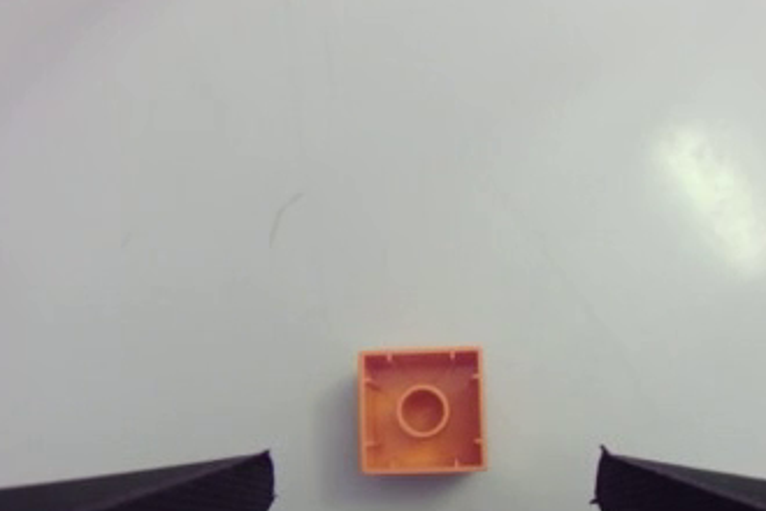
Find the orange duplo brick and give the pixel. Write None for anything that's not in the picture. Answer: (418, 407)
